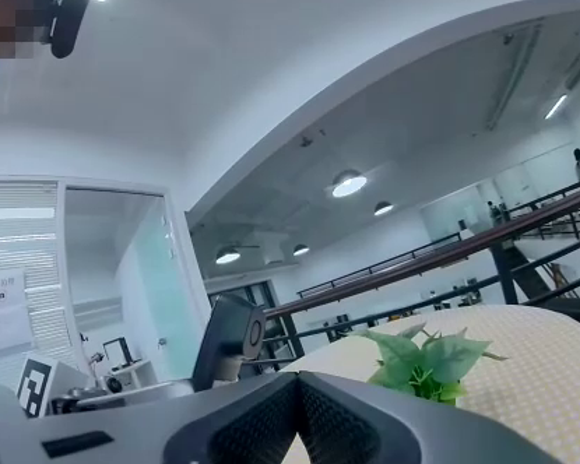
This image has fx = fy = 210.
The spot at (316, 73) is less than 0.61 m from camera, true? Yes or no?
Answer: no
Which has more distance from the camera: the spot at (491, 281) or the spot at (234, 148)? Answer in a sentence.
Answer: The spot at (234, 148) is further.
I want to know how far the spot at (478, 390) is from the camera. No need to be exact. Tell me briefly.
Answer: 0.2 m, roughly.
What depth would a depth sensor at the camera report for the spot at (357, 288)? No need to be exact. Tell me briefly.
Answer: Roughly 1.1 m from the viewpoint.
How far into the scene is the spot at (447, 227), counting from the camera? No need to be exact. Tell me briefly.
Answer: Roughly 5.0 m from the viewpoint.
